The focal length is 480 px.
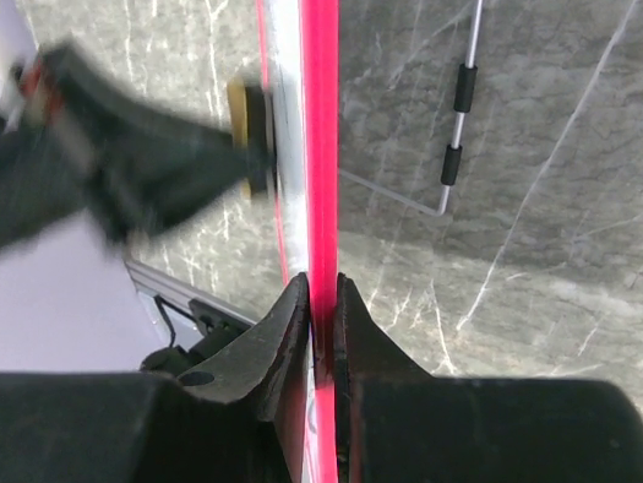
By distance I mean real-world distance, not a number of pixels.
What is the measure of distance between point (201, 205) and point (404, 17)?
164 mm

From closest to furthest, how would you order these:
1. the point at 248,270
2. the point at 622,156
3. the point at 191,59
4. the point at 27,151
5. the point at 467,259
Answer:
the point at 27,151 → the point at 622,156 → the point at 467,259 → the point at 191,59 → the point at 248,270

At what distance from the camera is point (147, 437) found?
0.033m

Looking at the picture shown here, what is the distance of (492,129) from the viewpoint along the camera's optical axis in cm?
28.3

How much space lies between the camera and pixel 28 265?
29.20 inches

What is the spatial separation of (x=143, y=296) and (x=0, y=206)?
696mm

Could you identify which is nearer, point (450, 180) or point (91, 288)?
point (450, 180)

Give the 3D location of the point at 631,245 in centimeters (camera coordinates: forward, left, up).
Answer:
(26.5, -17.6, -0.2)

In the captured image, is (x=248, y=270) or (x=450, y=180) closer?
(x=450, y=180)

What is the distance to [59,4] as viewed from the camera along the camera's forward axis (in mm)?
547

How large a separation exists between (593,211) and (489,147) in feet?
0.231

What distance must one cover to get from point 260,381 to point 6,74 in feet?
0.655

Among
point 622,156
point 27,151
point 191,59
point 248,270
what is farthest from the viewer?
point 248,270

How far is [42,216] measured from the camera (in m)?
0.226

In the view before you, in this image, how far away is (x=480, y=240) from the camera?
33.2 centimetres

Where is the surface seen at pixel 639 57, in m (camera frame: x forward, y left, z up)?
(0.216, -0.150, 0.087)

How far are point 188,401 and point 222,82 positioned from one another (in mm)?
424

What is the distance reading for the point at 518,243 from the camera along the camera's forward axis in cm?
31.3

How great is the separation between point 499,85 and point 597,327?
170 mm

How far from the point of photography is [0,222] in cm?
22.3

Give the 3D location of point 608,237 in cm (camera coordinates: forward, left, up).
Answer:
(27.1, -16.7, 0.3)

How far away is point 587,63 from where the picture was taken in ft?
0.761
